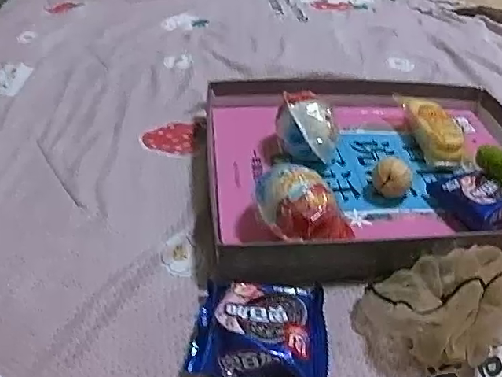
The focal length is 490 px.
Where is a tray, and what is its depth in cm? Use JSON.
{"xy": [393, 253], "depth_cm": 30.4}
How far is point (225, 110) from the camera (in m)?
0.468
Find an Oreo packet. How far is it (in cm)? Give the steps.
Location: (260, 332)
Edges: (194, 327), (328, 341)
Size in the image = √((328 − 194)² + (341 − 327)²) = 135 px
True size ≈ 7.4 cm
Distance from the camera = focal length × true size / size in the image = 490 × 7.4 / 135 = 26.9 cm
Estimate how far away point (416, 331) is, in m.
0.242
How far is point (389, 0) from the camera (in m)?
0.798
